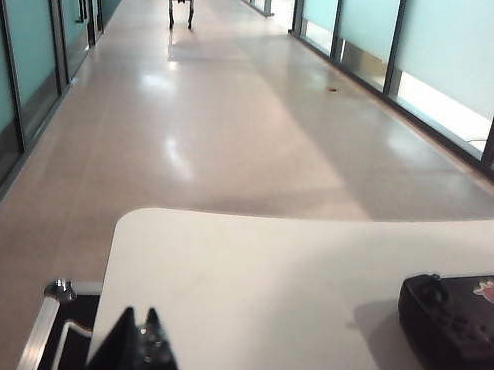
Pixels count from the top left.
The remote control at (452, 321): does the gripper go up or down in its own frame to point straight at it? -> Down
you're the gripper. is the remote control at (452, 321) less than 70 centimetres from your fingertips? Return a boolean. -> True
